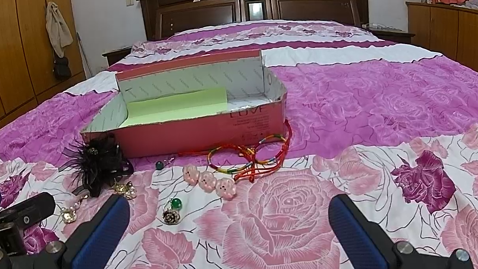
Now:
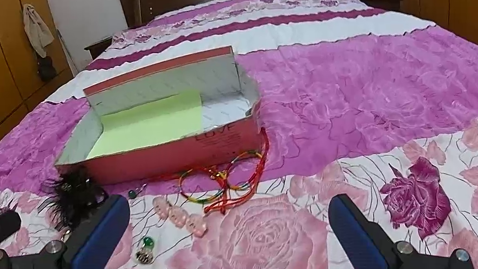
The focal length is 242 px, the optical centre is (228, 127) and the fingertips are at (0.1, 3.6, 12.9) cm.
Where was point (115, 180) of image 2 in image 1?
[142, 154]
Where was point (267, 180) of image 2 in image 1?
[292, 158]
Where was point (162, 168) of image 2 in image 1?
[193, 144]
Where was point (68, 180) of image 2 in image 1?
[95, 145]
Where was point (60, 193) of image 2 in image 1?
[86, 156]
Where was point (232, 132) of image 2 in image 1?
[263, 114]
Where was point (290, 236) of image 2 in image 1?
[316, 200]
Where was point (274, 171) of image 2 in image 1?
[297, 151]
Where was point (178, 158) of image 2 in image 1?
[210, 135]
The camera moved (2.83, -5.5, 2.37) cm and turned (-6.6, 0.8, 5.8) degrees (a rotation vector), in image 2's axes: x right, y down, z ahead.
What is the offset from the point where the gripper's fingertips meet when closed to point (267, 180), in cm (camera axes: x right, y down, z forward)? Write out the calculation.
In image 1: (292, 158)
Lens distortion: small
With the camera's turn undone = (292, 158) rotated by (6.6, -0.8, -5.8) degrees = (289, 124)
Shift in y = 124 - 180 = -56 px
Pixels from centre = 124 - 127 = -3 px
Depth = (focal length * move down - pixels from centre * move ahead) / shift = (242 * (-5.5) - (-3) * 2.37) / (-56) = (-1331 - (-7.11)) / (-56) = -1323.89 / (-56) = 23.6 cm
Right of the camera ≈ 3.9 cm
Down from the camera ≈ 5.3 cm
From the fingertips = (right, down, depth) - fingertips = (3.9, 5.3, 23.6) - (0.1, 3.6, 12.9) = (3.8, 1.7, 10.7) cm
If I closed now, would that point be between the fingertips? no
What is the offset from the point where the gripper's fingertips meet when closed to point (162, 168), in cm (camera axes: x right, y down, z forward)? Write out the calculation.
In image 1: (193, 144)
Lens distortion: small
With the camera's turn undone = (193, 144) rotated by (6.6, -0.8, -5.8) degrees = (190, 120)
Shift in y = 120 - 168 = -48 px
Pixels from centre = 120 - 127 = -7 px
Depth = (focal length * move down - pixels from centre * move ahead) / shift = (242 * (-5.5) - (-7) * 2.37) / (-48) = (-1331 - (-16.59)) / (-48) = -1314.41 / (-48) = 27.4 cm
Right of the camera ≈ -7.6 cm
Down from the camera ≈ 4.8 cm
From the fingertips = (right, down, depth) - fingertips = (-7.6, 4.8, 27.4) - (0.1, 3.6, 12.9) = (-7.7, 1.2, 14.5) cm
If I closed now, would that point be between the fingertips? no
